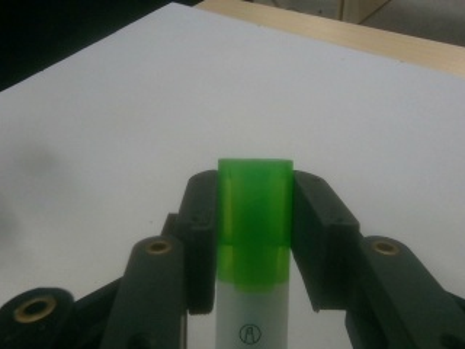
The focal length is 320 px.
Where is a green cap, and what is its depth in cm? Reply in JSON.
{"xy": [255, 181], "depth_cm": 9.1}
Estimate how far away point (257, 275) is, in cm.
9.3
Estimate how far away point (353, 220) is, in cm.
7.4
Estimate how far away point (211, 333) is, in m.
0.19
